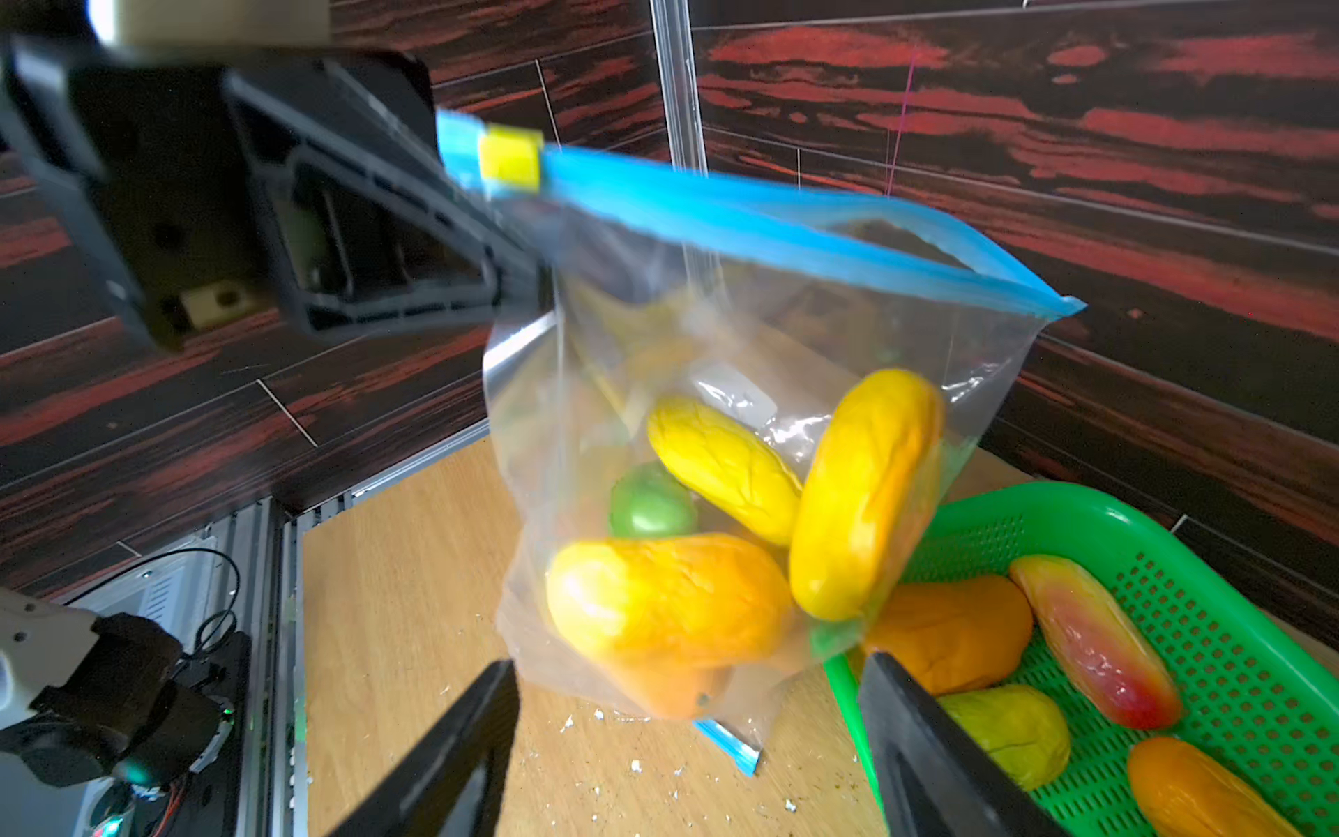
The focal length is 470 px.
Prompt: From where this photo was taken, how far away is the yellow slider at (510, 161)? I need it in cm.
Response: That's 11.3cm.

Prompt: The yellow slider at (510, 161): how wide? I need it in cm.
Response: My estimate is 1.5cm.

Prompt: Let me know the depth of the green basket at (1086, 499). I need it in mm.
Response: Around 355mm.

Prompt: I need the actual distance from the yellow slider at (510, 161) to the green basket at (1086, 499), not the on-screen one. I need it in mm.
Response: I'd say 442mm.

